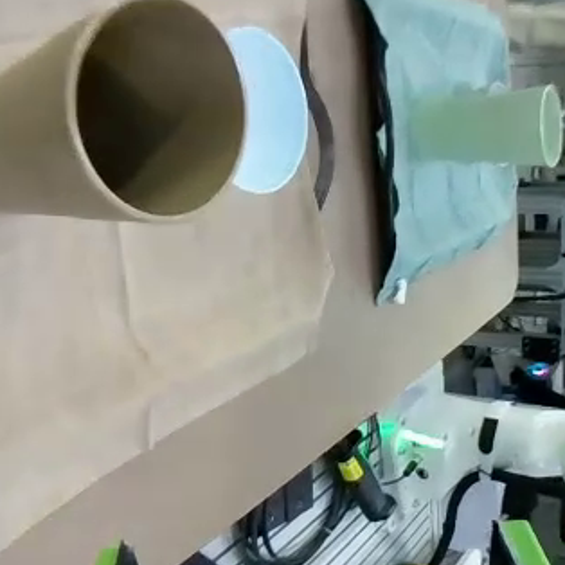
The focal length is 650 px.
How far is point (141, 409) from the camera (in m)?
0.431
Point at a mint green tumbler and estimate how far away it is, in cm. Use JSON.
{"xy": [497, 125], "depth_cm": 66.4}
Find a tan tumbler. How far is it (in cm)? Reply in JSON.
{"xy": [117, 121], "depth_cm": 28.0}
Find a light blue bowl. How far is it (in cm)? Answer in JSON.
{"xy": [269, 74], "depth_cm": 42.8}
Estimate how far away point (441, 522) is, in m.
1.297
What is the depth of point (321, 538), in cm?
90.2
